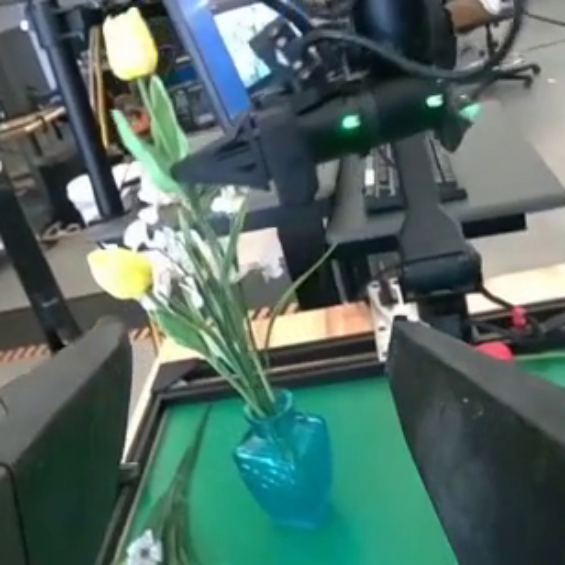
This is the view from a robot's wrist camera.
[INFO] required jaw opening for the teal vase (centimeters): 8.4
